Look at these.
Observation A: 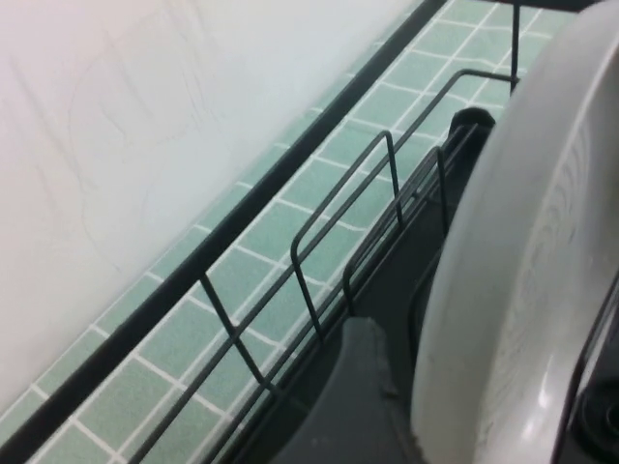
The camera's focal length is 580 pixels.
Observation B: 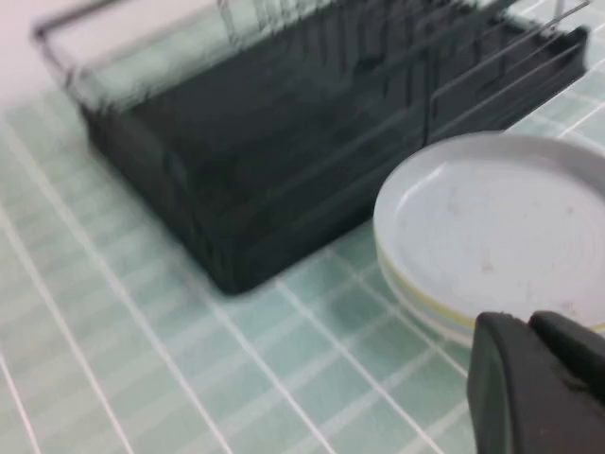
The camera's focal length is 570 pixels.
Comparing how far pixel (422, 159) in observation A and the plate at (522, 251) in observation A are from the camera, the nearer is the plate at (522, 251) in observation A.
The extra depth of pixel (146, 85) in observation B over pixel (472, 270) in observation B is 28.0 centimetres.
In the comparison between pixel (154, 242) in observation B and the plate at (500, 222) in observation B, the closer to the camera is the plate at (500, 222) in observation B.
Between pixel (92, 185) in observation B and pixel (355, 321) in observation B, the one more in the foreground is pixel (355, 321) in observation B.
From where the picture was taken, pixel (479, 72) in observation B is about 53.5 centimetres away.
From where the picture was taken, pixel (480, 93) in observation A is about 40.9 centimetres away.
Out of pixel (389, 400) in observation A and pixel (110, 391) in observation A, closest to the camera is pixel (389, 400) in observation A.
